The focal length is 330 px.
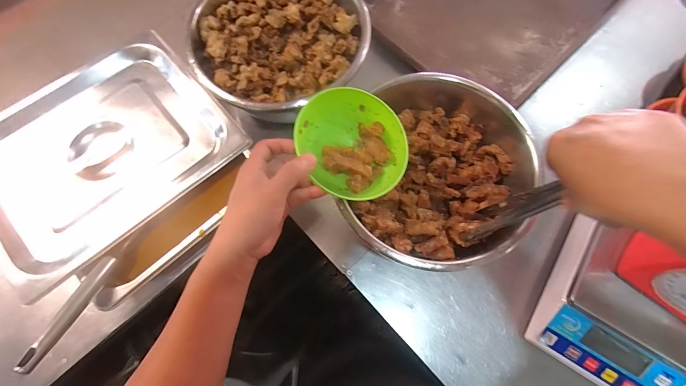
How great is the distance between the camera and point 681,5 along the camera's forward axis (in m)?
0.627

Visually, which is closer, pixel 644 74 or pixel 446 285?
pixel 446 285

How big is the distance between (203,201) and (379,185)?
0.925ft

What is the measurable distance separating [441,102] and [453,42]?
0.177 m

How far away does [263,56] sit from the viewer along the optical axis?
0.505 m

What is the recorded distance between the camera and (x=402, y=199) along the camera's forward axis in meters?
0.463

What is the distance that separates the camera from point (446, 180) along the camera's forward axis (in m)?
0.483

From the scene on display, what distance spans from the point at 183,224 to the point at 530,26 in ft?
2.320

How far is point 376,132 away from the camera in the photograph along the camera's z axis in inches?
15.43

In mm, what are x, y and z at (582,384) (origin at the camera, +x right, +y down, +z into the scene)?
(326, 260, 442)

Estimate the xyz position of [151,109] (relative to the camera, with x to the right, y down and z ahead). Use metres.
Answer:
(-0.277, -0.121, 0.470)

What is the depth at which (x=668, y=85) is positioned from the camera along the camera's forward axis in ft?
1.850

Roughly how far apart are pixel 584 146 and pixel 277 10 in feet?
1.546

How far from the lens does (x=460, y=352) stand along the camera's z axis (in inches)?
18.13

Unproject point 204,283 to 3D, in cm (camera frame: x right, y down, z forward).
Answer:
(-13.5, 8.9, 31.8)

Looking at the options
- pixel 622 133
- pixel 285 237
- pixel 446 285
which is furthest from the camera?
pixel 285 237

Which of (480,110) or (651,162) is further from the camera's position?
(480,110)

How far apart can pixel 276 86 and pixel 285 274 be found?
0.630 m

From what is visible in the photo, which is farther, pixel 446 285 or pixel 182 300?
pixel 446 285

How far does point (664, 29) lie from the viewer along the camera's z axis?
61.0cm

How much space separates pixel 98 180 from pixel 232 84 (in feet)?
0.740

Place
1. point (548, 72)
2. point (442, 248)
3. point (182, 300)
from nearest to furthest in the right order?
1. point (182, 300)
2. point (442, 248)
3. point (548, 72)

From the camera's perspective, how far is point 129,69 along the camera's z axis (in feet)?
1.584
